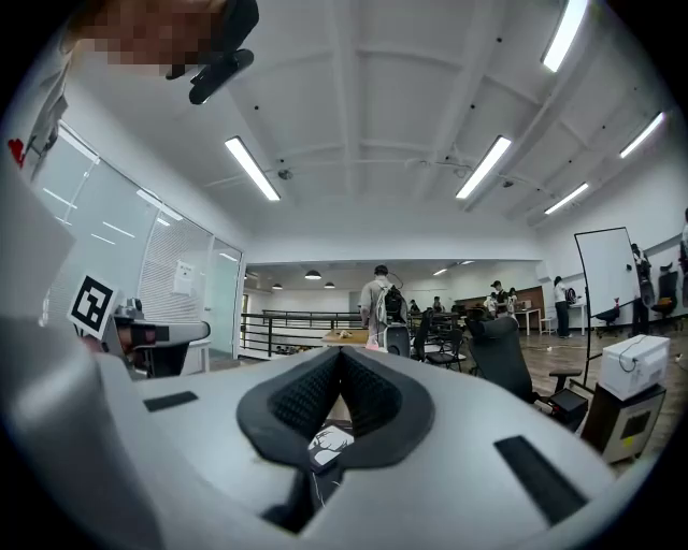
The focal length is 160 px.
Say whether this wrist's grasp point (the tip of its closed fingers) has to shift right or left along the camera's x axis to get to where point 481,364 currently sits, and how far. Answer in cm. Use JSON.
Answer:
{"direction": "right", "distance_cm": 91.3}

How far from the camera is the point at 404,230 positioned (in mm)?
3299

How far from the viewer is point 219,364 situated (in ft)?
7.415

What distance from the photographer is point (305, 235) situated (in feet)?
11.335

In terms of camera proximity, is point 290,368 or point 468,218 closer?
point 290,368

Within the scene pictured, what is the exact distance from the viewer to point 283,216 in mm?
3606

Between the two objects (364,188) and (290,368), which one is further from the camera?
(364,188)

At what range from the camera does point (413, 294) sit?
436.1cm

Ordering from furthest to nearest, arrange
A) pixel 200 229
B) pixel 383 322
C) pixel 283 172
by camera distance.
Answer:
pixel 200 229, pixel 283 172, pixel 383 322

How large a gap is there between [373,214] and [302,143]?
1.993 meters

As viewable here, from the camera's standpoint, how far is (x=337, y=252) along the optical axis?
3.322 metres

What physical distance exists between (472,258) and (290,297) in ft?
15.116

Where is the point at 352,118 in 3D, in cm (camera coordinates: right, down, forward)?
(12.2, -217.2, 182.6)

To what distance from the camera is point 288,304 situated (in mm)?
4259

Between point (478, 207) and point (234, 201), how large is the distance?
5.743 m

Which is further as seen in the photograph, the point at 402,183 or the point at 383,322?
the point at 402,183

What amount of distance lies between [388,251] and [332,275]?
5.750ft

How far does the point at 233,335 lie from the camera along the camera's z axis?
294.0 centimetres

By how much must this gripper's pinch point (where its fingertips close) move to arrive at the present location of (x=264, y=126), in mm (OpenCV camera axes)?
(-1222, -2302, 1783)

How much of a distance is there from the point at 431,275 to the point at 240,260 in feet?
16.615

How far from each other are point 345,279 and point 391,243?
1.647 metres

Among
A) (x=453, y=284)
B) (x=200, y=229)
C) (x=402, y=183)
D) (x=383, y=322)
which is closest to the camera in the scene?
(x=383, y=322)

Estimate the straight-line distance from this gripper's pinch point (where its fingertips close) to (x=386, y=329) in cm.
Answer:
150.6

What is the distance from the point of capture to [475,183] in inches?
70.20

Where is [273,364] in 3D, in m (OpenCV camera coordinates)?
(-0.038, 0.052, 0.077)

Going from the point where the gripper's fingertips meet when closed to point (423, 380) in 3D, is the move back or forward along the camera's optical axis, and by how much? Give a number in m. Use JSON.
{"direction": "back", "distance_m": 0.047}

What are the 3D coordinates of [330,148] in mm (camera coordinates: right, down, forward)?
(-225, -2103, 2431)
